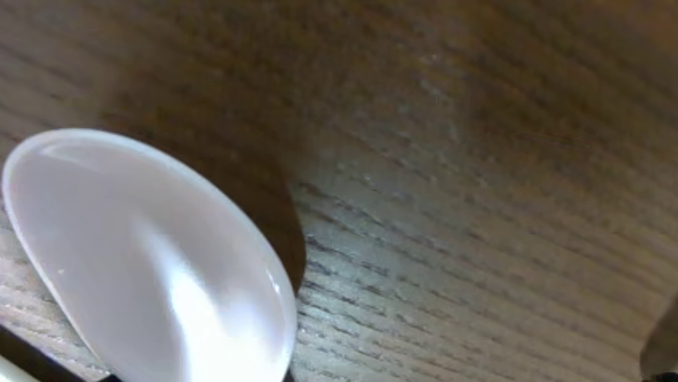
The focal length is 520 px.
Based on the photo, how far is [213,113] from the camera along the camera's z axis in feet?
0.232

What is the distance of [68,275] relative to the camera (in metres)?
0.074

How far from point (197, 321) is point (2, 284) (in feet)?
0.114

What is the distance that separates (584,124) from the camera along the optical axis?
0.069m

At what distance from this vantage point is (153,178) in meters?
0.067

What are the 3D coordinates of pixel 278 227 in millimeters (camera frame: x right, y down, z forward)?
(-9, 5, 79)

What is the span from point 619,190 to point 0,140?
0.286 ft

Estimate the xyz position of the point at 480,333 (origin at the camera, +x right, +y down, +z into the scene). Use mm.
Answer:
(25, 25, 89)

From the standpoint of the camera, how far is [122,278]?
0.074m

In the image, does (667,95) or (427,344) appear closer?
(667,95)

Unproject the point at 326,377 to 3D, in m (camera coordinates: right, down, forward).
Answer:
(-0.002, 0.035, 0.096)

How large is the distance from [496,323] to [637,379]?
3.4 centimetres

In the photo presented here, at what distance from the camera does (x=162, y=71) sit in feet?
0.225

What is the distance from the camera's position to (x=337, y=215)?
0.078 metres

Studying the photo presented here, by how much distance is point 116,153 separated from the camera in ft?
0.216

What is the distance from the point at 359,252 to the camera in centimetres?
8.2

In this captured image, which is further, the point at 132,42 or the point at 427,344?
the point at 427,344

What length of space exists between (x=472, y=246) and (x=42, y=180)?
0.060 meters

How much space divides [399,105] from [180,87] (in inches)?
1.12
